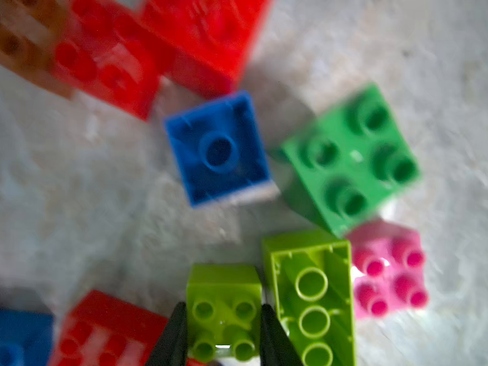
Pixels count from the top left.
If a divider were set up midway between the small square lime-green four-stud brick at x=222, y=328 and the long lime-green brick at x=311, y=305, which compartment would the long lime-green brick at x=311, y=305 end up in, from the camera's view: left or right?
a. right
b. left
a
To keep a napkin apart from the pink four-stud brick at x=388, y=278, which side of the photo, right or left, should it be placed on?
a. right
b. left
b
